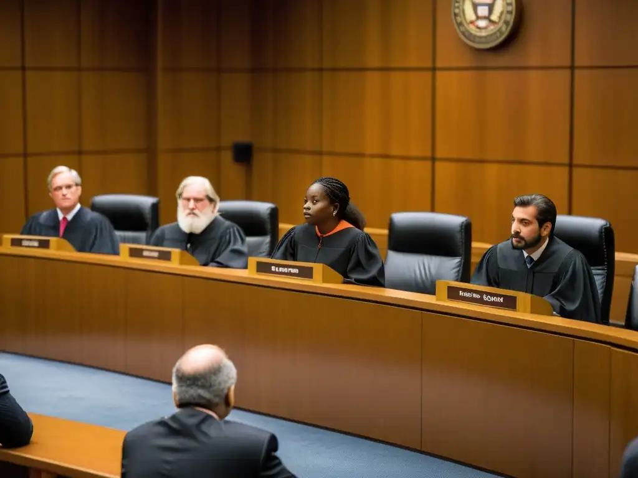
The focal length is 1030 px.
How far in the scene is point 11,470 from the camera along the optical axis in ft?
11.9

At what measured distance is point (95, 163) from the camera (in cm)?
857

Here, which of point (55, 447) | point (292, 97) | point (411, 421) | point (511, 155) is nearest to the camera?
point (55, 447)

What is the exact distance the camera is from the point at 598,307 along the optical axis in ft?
16.1

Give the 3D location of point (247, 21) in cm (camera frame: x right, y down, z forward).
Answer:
(-63, -191, 902)

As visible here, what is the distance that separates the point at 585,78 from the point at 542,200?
8.24 feet

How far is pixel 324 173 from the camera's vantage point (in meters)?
8.65

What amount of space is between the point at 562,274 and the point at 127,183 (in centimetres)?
485

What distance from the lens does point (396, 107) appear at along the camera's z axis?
26.6 feet

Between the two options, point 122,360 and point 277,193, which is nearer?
point 122,360

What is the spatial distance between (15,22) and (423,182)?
3425 mm

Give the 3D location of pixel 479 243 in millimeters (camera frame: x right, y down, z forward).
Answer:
(1194, 35, 7645)

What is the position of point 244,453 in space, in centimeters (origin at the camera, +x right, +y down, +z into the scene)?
(-18, 53, 252)

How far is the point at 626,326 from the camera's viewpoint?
477cm

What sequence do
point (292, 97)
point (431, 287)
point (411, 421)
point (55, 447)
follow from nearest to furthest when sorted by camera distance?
point (55, 447)
point (411, 421)
point (431, 287)
point (292, 97)

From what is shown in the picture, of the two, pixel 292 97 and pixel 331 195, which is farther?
pixel 292 97

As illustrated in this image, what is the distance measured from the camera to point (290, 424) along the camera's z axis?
513 centimetres

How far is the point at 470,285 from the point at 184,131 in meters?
4.88

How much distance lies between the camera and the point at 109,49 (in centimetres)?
858

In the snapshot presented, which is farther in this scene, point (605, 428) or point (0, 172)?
point (0, 172)

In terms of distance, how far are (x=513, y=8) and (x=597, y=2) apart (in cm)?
58

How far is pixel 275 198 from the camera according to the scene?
9.01 metres

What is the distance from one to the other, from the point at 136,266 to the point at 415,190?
2970 millimetres
